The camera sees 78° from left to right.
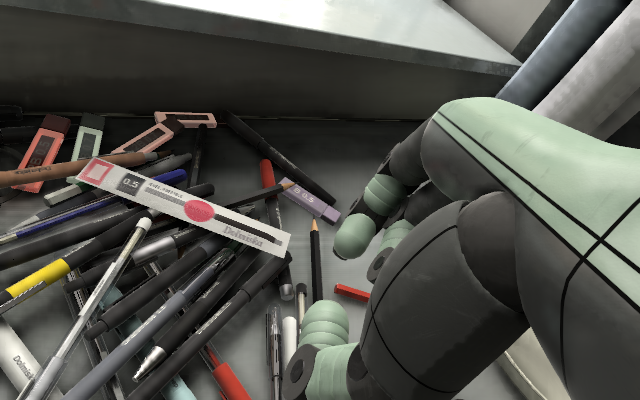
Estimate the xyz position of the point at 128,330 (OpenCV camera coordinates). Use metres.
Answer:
(-0.102, 0.069, 0.209)

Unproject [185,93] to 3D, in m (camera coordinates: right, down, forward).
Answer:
(-0.118, -0.093, 0.344)

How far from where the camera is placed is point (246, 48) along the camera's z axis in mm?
338

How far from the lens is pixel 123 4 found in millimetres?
240

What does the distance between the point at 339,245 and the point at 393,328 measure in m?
0.099

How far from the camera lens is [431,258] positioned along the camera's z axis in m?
0.092

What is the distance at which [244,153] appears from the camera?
1.176ft

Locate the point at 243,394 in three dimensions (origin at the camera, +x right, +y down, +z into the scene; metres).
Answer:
(-0.041, 0.103, 0.209)

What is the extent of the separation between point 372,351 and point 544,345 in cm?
4.5

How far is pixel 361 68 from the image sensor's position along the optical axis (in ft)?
1.379

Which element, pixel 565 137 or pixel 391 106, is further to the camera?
pixel 391 106

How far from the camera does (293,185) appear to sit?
1.084ft

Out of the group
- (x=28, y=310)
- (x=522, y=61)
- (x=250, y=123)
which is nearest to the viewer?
(x=28, y=310)

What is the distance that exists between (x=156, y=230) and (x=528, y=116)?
0.732 ft

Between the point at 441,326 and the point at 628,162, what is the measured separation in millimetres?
50

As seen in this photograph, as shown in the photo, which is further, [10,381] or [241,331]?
[241,331]

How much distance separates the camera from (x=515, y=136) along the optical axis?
0.318ft

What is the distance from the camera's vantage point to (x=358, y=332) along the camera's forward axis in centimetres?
27.4

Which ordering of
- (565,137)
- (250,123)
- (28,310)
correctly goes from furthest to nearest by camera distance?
(250,123) → (28,310) → (565,137)

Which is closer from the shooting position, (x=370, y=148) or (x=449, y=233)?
(x=449, y=233)

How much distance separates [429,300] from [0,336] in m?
0.202

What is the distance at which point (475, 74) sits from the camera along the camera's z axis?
52.7 centimetres

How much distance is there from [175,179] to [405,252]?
0.219 metres
